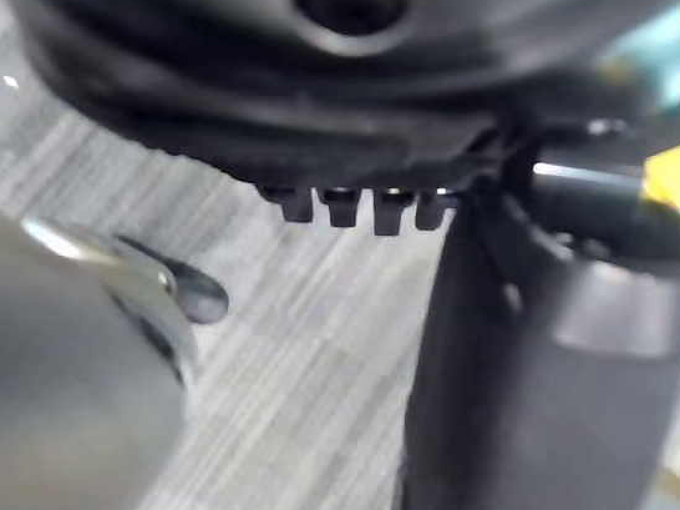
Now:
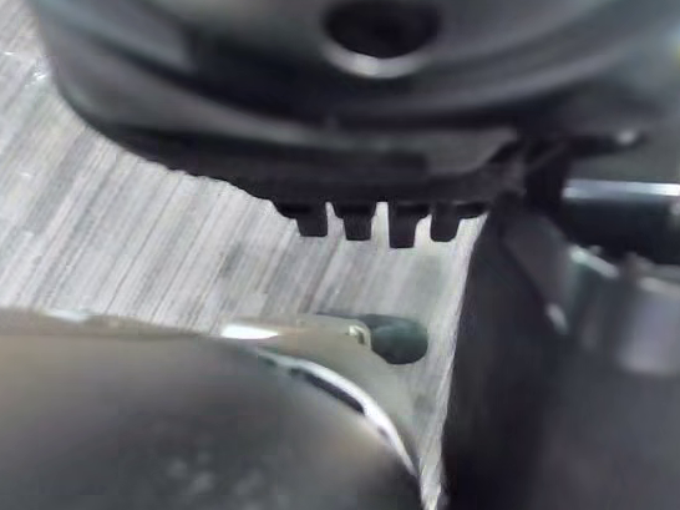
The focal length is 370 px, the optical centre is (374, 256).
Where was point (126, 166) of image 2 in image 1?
hidden
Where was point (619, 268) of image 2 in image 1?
on the gripper
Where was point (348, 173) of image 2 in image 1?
on the gripper
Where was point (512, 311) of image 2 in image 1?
on the gripper
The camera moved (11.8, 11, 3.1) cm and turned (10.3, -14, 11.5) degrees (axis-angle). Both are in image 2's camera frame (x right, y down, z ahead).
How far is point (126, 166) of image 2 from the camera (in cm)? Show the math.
Match in image 1: hidden, so can't triangulate
Depth by eye ≈ 59.0 cm
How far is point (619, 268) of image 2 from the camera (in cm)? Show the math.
Match in image 1: it moves with the camera, so can't triangulate
Depth by eye ≈ 4.4 cm
